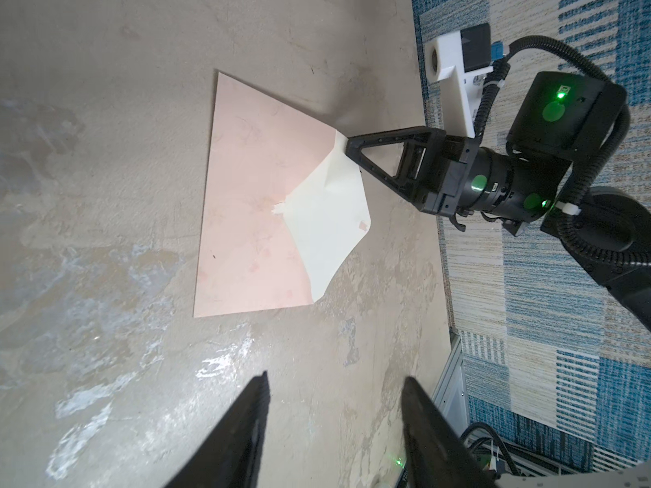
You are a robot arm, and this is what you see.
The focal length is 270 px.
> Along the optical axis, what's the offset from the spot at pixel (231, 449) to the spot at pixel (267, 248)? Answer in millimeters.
By about 163 mm.
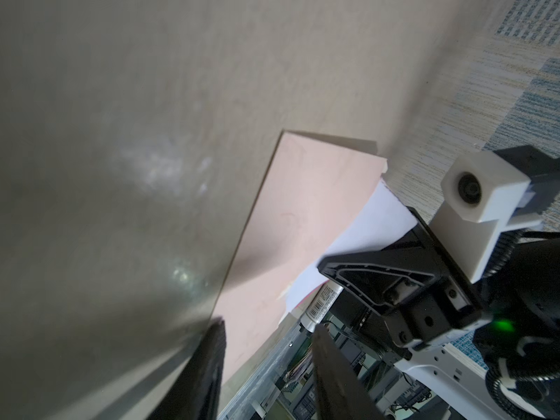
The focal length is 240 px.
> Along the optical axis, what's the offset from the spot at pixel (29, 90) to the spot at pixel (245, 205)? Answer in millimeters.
By about 43 mm.
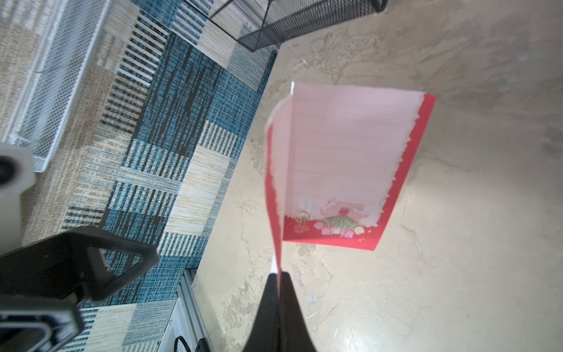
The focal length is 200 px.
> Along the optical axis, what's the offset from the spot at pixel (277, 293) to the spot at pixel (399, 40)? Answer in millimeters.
By about 218 mm.
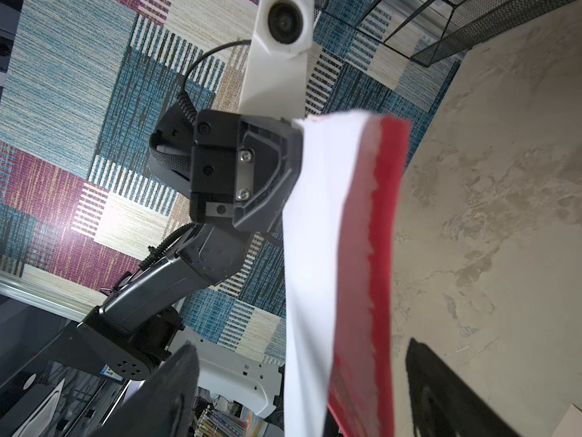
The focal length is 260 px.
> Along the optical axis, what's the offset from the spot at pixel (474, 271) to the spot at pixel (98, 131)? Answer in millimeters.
By about 315 mm.
